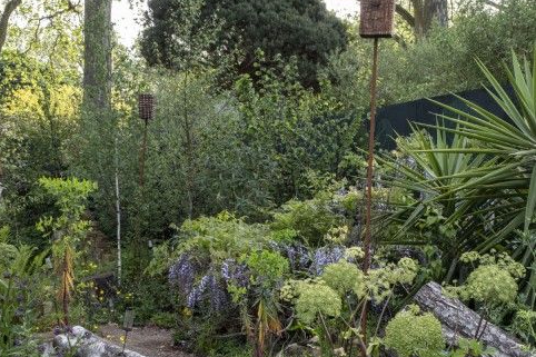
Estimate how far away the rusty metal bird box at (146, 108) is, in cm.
863.3
